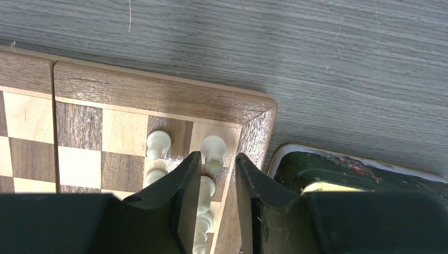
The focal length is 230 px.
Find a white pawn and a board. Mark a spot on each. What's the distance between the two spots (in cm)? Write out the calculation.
White pawn: at (213, 147), depth: about 15.3 cm
Board: at (117, 103), depth: about 14.6 cm
Difference in the image plane: about 6.8 cm
Depth difference = 15.3 - 14.6 = 0.7 cm
Total distance = sqrt(difference in the image plane^2 + depth difference^2) = sqrt(6.8^2 + 0.7^2) = 6.8 cm
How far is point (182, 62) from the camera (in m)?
0.164
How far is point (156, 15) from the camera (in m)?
0.153
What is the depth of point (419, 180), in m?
0.185
